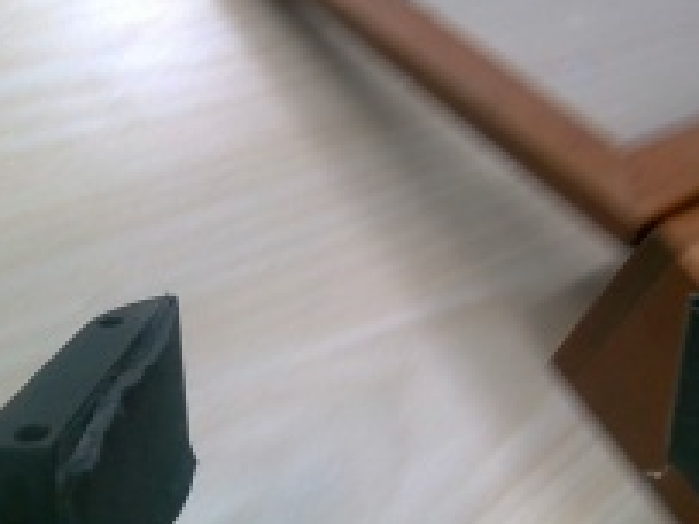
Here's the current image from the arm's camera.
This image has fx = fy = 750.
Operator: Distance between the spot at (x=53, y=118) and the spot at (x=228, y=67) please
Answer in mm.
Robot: Approximately 52mm
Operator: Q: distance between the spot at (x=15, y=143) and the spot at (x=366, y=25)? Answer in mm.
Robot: Approximately 91mm
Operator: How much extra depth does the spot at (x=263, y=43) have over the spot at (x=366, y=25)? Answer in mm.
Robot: Approximately 37mm
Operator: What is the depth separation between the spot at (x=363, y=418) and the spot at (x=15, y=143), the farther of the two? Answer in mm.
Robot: Approximately 26mm
